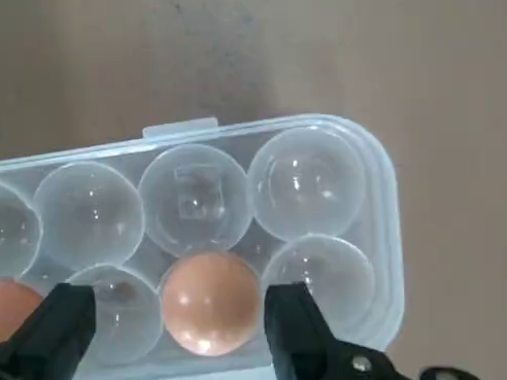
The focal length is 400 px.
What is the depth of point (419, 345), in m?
0.21
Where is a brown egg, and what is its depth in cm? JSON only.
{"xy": [210, 295], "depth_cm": 15.8}
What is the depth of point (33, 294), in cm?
18.1
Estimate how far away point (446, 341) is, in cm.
20.5
